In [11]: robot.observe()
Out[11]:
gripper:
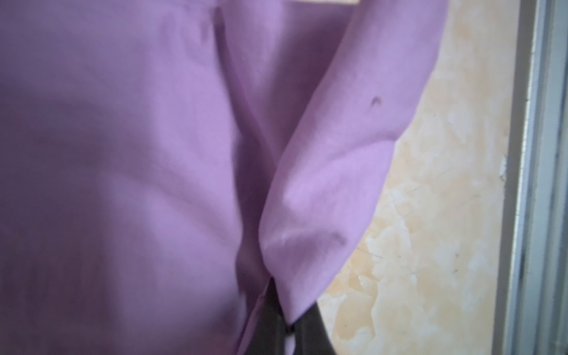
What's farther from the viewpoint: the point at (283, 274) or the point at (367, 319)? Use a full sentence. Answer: In terms of distance to the camera, between the point at (283, 274) and the point at (367, 319) the larger belongs to the point at (367, 319).
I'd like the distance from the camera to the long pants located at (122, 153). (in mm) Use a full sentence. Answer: The long pants located at (122, 153) lie at roughly 70 mm from the camera.
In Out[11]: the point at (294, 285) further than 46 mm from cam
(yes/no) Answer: Yes.
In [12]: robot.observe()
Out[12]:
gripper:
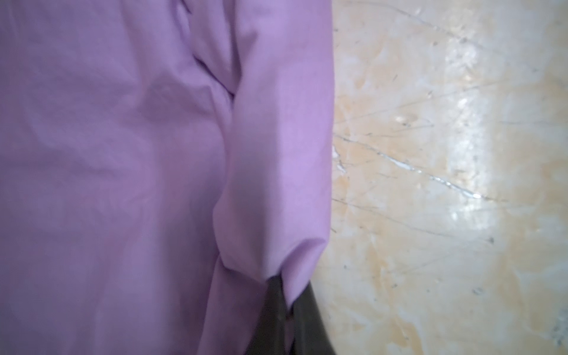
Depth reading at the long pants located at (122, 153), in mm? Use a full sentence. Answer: Seen from the camera, the long pants located at (122, 153) lie at a depth of 139 mm.
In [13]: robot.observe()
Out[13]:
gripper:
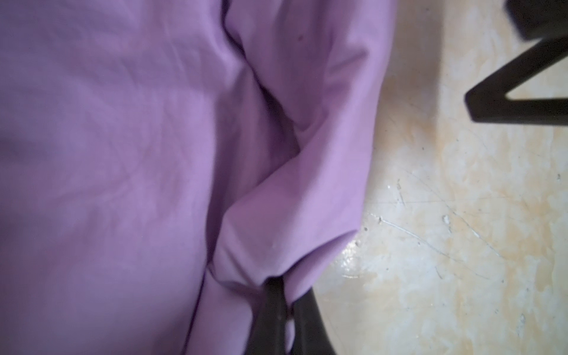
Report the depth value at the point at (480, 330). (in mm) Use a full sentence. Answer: The camera sees the point at (480, 330) at a depth of 150 mm.
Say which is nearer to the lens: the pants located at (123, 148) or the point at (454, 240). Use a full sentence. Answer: Of the pants located at (123, 148) and the point at (454, 240), the camera is closer to the pants located at (123, 148).
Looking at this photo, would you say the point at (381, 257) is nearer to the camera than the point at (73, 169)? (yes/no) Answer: No.
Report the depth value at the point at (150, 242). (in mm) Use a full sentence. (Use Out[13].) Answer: The distance between the camera and the point at (150, 242) comes out to 80 mm.
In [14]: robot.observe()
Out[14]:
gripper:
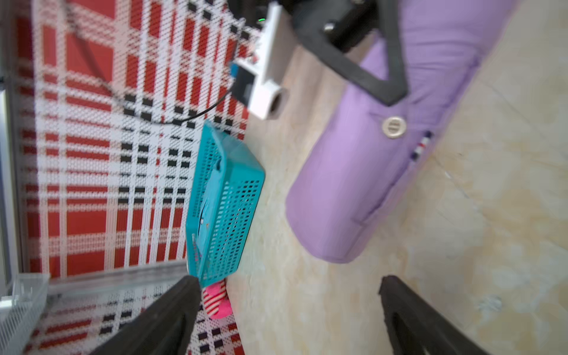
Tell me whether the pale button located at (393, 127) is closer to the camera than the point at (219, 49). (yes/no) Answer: Yes.
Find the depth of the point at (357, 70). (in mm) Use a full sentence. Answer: From where the picture was taken, the point at (357, 70) is about 139 mm away.
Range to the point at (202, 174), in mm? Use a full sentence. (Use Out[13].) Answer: The distance between the lens and the point at (202, 174) is 86 mm.
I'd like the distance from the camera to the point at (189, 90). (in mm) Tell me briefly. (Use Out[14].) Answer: The point at (189, 90) sits 529 mm from the camera.
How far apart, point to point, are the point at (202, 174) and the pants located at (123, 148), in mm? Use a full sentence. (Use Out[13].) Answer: The point at (202, 174) and the pants located at (123, 148) are 30 mm apart.
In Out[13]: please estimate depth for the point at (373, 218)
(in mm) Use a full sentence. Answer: The estimated depth of the point at (373, 218) from the camera is 121 mm.
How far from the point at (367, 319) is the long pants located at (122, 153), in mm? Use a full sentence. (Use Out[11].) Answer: The segment joining the long pants located at (122, 153) and the point at (367, 319) has a length of 145 mm.
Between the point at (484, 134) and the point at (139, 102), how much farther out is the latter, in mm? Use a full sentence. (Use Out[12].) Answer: Depth-wise, the point at (139, 102) exceeds the point at (484, 134) by 44 mm.
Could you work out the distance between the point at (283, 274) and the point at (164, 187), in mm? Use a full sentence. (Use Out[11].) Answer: Measured point to point, the point at (283, 274) and the point at (164, 187) are 55 mm apart.
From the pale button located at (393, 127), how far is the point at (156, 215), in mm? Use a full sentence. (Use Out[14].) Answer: Measured point to point, the pale button located at (393, 127) and the point at (156, 215) are 665 mm apart.
